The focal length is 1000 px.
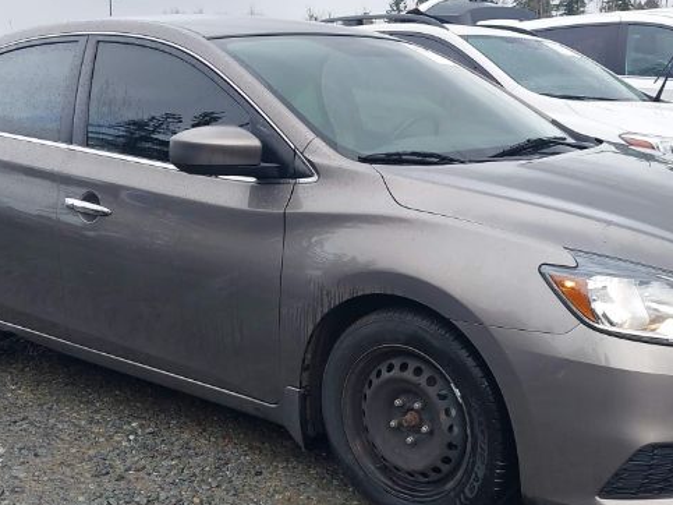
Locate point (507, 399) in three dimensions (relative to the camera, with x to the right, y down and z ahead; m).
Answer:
(0.50, 0.43, 2.89)

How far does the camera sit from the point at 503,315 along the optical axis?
2.87m

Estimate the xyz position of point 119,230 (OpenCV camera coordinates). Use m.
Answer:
(-0.83, -0.08, 3.92)

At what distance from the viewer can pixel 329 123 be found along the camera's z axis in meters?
3.62

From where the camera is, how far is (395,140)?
3.63m

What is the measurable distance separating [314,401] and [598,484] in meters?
1.07

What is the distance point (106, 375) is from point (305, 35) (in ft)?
6.36

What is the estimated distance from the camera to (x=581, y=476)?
2.82m

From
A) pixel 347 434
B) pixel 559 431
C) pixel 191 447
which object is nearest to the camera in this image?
pixel 559 431

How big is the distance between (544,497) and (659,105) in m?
5.54

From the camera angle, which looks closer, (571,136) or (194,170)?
(194,170)

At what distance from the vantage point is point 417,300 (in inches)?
121

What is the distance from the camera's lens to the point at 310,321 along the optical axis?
335 cm

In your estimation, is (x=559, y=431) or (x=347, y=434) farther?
(x=347, y=434)

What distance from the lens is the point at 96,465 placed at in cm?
387

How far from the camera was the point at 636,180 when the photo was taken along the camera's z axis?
344cm

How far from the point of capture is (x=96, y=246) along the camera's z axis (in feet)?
13.2

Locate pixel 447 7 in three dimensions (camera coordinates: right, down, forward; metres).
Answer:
(1.73, -3.77, 15.78)

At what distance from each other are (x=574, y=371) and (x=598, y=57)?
7.87 m

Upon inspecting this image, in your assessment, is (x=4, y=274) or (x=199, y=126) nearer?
(x=199, y=126)

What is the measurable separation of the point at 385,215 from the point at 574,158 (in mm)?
916

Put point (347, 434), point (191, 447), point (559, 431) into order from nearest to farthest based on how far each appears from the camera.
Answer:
point (559, 431)
point (347, 434)
point (191, 447)

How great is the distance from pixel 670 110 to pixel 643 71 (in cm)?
240
